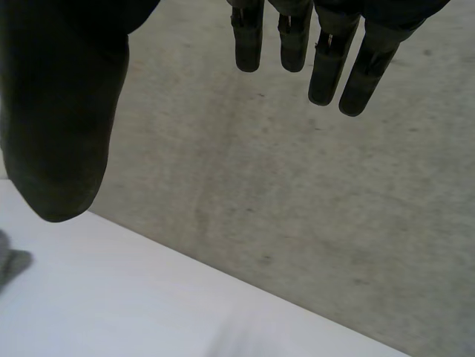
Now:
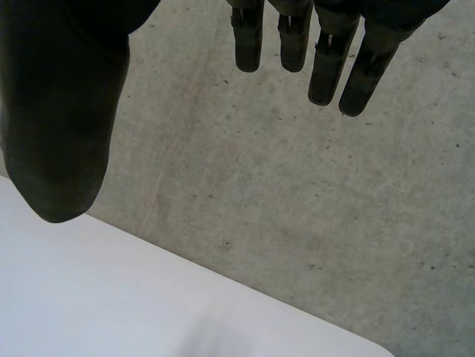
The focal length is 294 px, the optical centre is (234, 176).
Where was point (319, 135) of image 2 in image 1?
[360, 144]
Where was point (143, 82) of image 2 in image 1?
[180, 99]
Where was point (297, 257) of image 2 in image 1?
[341, 272]
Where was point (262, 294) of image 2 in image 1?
[305, 311]
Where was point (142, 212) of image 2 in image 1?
[181, 227]
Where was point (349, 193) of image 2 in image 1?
[395, 203]
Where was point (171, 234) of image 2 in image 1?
[210, 249]
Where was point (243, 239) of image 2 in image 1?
[283, 253]
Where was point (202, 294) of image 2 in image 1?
[245, 310]
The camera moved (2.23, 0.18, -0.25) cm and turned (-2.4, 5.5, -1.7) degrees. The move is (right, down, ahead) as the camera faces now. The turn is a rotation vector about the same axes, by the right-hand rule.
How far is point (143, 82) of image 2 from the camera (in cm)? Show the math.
In image 1: (180, 99)
Lens distortion: small
With the camera's turn undone = (180, 99) rotated by (2.4, -5.5, 1.7) degrees = (152, 82)
Disparity in x = 152 - 143 = 9 px, too small to triangulate
Estimated depth ≈ 68.9 cm
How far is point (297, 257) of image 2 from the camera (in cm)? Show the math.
In image 1: (341, 272)
Lens distortion: small
With the camera's turn undone = (341, 272) rotated by (2.4, -5.5, 1.7) degrees = (306, 259)
Disparity in x = 306 - 297 = 9 px, too small to triangulate
Estimated depth ≈ 67.0 cm
